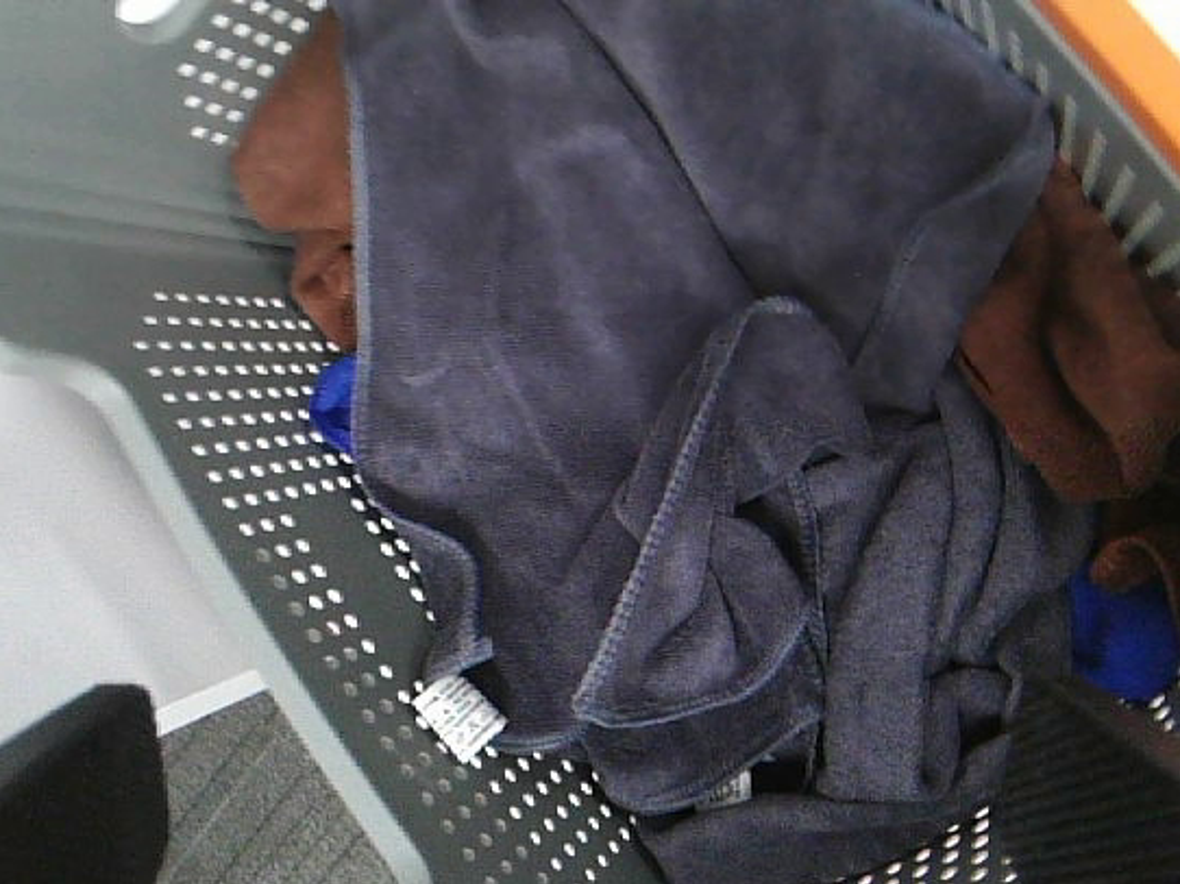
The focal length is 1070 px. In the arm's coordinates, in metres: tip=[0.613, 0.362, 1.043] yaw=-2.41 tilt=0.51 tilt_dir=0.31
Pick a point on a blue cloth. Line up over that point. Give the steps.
Blue cloth: pixel (1126, 652)
Spot straight below the gripper: (923, 473)
Gap right in the picture ≈ 0.061 m
Gap up in the picture ≈ -0.046 m
Picture right, in the arm's axes = (cos(yaw), sin(yaw)) = (cos(-2.41), sin(-2.41)) = (-0.744, -0.668)
Picture up, in the arm's axes = (-sin(yaw), cos(yaw)) = (0.668, -0.744)
Move = gap right × picture right + gap up × picture up = 0.061 × (-0.744, -0.668) + (-0.046) × (0.668, -0.744) = (-0.076, -0.007) m
Target = tip + move = (0.613, 0.362) + (-0.076, -0.007) = (0.537, 0.355) m
Distance to move = √((-0.076)² + (-0.007)²) = 0.076 m
Lined up to begin with (within 0.02 m)? 0.076 ≥ 0.02, so no
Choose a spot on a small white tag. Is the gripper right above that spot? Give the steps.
Small white tag: pixel (464, 719)
Spot straight below the gripper: (923, 473)
Gap right in the picture ≈ -0.124 m
Gap up in the picture ≈ -0.081 m
Picture right, in the arm's axes = (cos(yaw), sin(yaw)) = (cos(-2.41), sin(-2.41)) = (-0.744, -0.668)
Picture up, in the arm's axes = (-sin(yaw), cos(yaw)) = (0.668, -0.744)
Move = gap right × picture right + gap up × picture up = -0.124 × (-0.744, -0.668) + (-0.081) × (0.668, -0.744) = (0.038, 0.143) m
Target = tip + move = (0.613, 0.362) + (0.038, 0.143) = (0.651, 0.505) m
Distance to move = √(0.038² + 0.143²) = 0.148 m
Lined up (within 0.02 m)? 0.148 ≥ 0.02, so no
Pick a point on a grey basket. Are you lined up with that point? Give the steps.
Grey basket: pixel (101, 260)
Spot straight below the gripper: (923, 473)
Gap right in the picture ≈ -0.265 m
Gap up in the picture ≈ 0.060 m
Picture right, in the arm's axes = (cos(yaw), sin(yaw)) = (cos(-2.41), sin(-2.41)) = (-0.744, -0.668)
Picture up, in the arm's axes = (-sin(yaw), cos(yaw)) = (0.668, -0.744)
Move = gap right × picture right + gap up × picture up = -0.265 × (-0.744, -0.668) + 0.060 × (0.668, -0.744) = (0.237, 0.132) m
Target = tip + move = (0.613, 0.362) + (0.237, 0.132) = (0.850, 0.494) m
Distance to move = √(0.237² + 0.132²) = 0.271 m
Lined up (within 0.02 m)? 0.271 ≥ 0.02, so no
